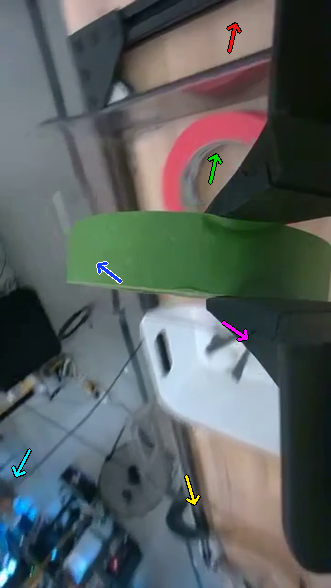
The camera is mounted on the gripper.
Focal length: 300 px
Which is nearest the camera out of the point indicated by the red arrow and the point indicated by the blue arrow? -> the point indicated by the blue arrow
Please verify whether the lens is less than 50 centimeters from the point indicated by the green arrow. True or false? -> true
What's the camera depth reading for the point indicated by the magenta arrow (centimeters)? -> 7.3 centimeters
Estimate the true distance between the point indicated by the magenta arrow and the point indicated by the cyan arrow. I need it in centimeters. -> 556.9 centimeters
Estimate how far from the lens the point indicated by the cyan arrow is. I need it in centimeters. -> 440.2 centimeters
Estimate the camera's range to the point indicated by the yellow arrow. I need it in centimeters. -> 59.1 centimeters
